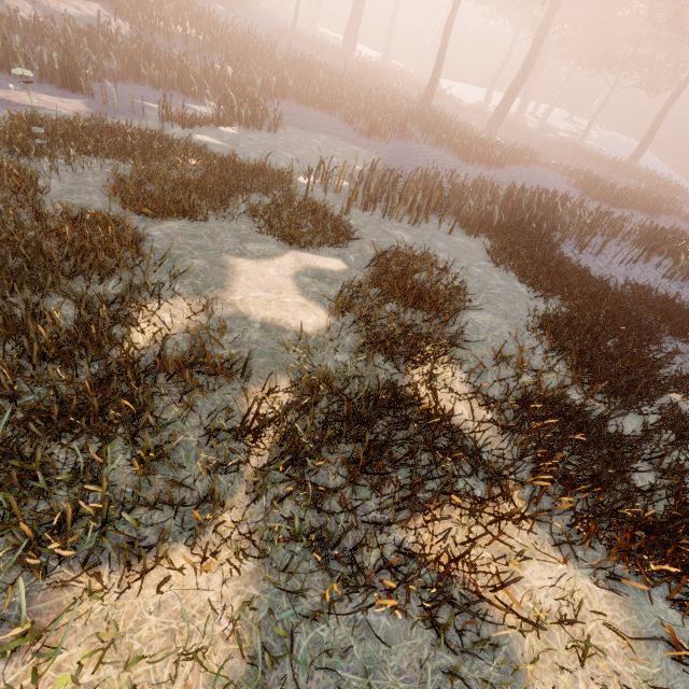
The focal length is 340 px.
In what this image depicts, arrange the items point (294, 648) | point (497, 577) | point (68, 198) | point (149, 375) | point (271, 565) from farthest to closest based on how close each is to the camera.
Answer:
point (68, 198), point (149, 375), point (497, 577), point (271, 565), point (294, 648)

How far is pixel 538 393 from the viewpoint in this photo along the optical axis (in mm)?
5926

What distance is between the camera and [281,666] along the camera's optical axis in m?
2.59

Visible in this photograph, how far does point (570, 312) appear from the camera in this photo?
337 inches

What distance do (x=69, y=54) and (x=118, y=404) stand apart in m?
15.3

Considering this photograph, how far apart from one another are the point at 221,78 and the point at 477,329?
66.8ft

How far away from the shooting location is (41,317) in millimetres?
4430

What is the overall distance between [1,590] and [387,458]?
331 centimetres

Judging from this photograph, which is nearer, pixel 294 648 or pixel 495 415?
pixel 294 648

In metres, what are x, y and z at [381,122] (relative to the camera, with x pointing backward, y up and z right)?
(-20.88, 13.47, 2.25)

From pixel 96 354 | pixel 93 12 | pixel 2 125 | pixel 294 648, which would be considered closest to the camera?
pixel 294 648

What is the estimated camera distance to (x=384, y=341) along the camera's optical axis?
18.5ft

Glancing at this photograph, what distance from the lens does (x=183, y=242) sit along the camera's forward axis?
266 inches

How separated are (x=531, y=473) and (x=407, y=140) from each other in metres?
24.3

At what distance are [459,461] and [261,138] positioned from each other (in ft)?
50.2

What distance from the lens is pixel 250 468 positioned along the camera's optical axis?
3.69 m

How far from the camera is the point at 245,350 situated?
196 inches

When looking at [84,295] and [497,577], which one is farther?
[84,295]

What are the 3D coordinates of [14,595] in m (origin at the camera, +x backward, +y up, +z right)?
(-2.53, -1.84, -2.42)

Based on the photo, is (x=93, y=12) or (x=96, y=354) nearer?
(x=96, y=354)

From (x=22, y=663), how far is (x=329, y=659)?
2099mm

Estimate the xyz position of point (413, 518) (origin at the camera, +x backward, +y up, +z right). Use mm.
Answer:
(-3506, -1769, 707)

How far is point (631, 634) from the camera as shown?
11.0 feet
